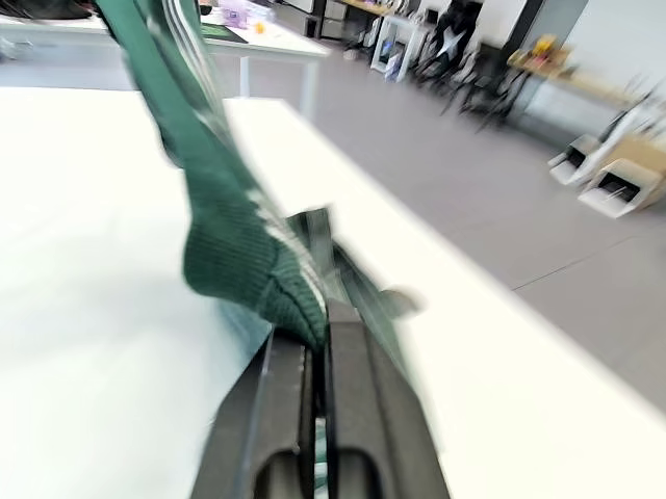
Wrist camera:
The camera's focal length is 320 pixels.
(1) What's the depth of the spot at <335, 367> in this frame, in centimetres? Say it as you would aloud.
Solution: Six centimetres
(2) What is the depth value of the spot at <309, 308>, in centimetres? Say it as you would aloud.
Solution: Seven centimetres
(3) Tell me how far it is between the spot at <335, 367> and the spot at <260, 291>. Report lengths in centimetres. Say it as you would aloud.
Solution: Three centimetres
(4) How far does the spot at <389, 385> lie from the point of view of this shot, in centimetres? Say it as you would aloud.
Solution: Six centimetres
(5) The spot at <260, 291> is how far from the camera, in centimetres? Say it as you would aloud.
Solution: Eight centimetres
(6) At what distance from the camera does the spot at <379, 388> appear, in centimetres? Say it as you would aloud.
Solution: Six centimetres
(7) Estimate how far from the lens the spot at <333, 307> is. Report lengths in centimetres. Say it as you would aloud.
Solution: Eight centimetres
